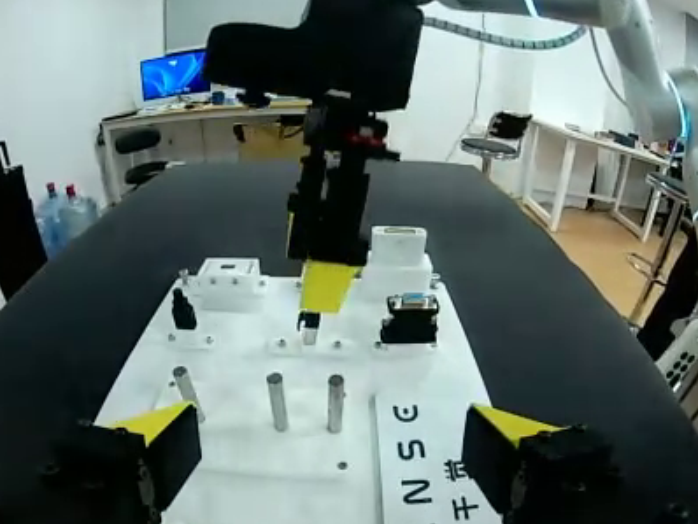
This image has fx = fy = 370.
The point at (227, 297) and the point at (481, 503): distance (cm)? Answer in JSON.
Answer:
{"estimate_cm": 25.2}
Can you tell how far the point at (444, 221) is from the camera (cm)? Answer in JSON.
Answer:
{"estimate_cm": 48.7}
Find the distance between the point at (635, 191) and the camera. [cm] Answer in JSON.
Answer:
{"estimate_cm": 285.2}
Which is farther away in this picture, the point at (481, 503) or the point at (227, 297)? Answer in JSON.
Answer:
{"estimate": "point at (227, 297)"}
